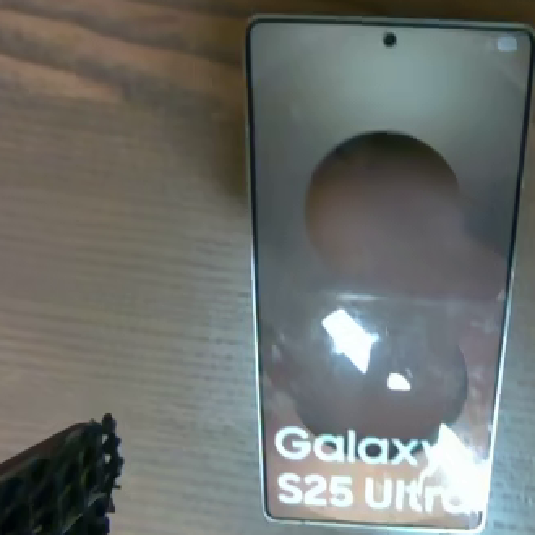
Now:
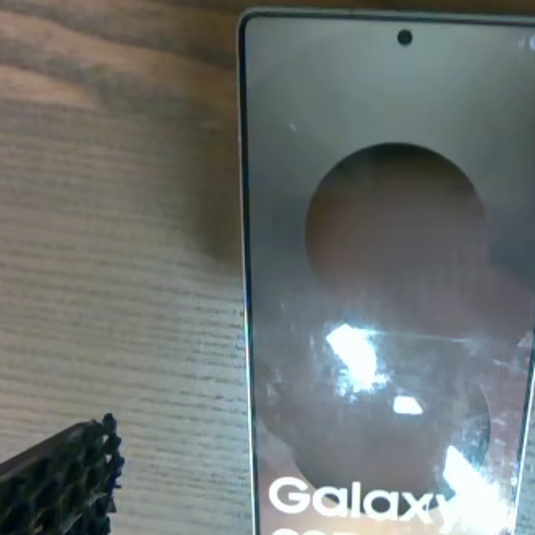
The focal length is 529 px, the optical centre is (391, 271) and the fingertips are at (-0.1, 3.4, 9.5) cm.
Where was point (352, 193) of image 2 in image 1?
[348, 175]
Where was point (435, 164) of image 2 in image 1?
[418, 149]
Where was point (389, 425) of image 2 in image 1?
[380, 380]
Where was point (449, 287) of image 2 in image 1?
[432, 257]
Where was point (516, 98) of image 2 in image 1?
[487, 92]
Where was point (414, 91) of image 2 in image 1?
[399, 86]
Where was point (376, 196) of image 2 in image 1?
[369, 178]
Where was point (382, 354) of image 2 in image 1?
[373, 317]
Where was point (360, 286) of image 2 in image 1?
[355, 257]
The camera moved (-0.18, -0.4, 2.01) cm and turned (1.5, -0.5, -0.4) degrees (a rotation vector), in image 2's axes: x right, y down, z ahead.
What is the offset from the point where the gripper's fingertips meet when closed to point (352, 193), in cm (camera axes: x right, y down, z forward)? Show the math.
In image 1: (348, 175)
Lens distortion: small
Without the rotation = (348, 175) rotated by (-1.5, 0.5, 0.4) degrees = (353, 189)
Disparity in y = 189 - 193 = -4 px, too small to triangulate
Depth: about 12.8 cm
Right of the camera = (x - centre x) * depth / focal length = (352 - 391) * 12.8 / 529 = -0.9 cm
Down from the camera = (y - centre y) * depth / focal length = (193 - 271) * 12.8 / 529 = -1.9 cm
From the fingertips = (right, down, depth) - fingertips = (-0.9, -1.9, 12.8) - (-0.1, 3.4, 9.5) = (-0.8, -5.3, 3.3) cm
Would closing now pinch that exact spot? no
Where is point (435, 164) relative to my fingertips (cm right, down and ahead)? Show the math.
In image 1: (418, 149)
Lens distortion: small
Without the rotation = (418, 149) rotated by (-1.5, 0.5, 0.4) degrees = (423, 164)
Disparity in x = 423 - 435 = -12 px
Pixels from centre = 423 - 391 = 32 px
Depth = (focal length * move right - pixels from centre * move ahead) / disparity = (529 * (-0.18) - 32 * 2.01) / (-12) = (-95.22 - 64.32) / (-12) = -159.54 / (-12) = 13.3 cm
Right of the camera = (x - centre x) * depth / focal length = (435 - 391) * 13.3 / 529 = 1.1 cm
Down from the camera = (y - centre y) * depth / focal length = (164 - 271) * 13.3 / 529 = -2.7 cm
From the fingertips = (right, down, depth) - fingertips = (1.1, -2.7, 13.3) - (-0.1, 3.4, 9.5) = (1.2, -6.1, 3.8) cm
Would closing now pinch that exact spot? no
